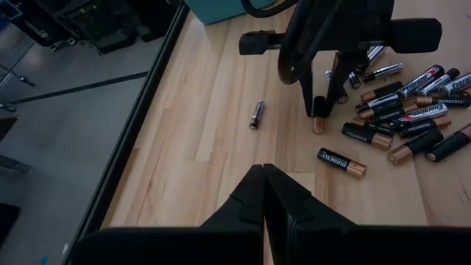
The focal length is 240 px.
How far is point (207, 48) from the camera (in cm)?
46.8
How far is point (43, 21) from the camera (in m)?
3.089
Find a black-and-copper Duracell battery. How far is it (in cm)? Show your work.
Pixel: (331, 157)
Edge pixels: (318, 153), (365, 173)
Size in the image = sqrt((365 - 318)^2 + (173 - 153)^2) = 51 px
Actual size ≈ 4.9 cm
Depth = focal length * actual size / size in the image = 240 * 4.9 / 51 = 23.1 cm
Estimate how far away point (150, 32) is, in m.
2.377
